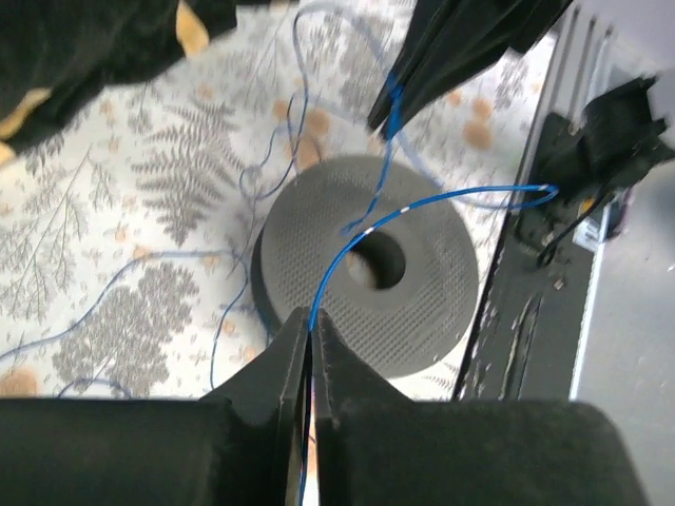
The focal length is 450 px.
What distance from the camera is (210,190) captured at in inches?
17.06

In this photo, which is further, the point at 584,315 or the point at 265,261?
the point at 584,315

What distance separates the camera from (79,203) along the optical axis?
392 mm

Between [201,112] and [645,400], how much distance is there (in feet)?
1.89

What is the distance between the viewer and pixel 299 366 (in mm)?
96

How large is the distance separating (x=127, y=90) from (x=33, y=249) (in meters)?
0.18

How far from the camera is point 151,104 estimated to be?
0.44 meters

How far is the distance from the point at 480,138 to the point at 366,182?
0.729ft

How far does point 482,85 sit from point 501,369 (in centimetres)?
35.3

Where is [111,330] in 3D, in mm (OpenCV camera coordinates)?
(-190, 65, 371)

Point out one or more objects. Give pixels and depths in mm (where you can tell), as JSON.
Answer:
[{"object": "spool", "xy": [427, 306], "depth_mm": 395}, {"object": "thin blue cables", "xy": [378, 224]}]

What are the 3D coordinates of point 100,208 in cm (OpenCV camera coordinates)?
(-21.3, -4.0, 39.7)

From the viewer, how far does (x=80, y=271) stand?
37.6 cm

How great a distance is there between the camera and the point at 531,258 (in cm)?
52.5

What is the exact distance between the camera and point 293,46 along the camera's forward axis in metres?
0.51

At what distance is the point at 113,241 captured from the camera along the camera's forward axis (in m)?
0.39

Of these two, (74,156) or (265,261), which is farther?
(74,156)

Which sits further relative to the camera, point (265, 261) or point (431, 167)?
point (431, 167)
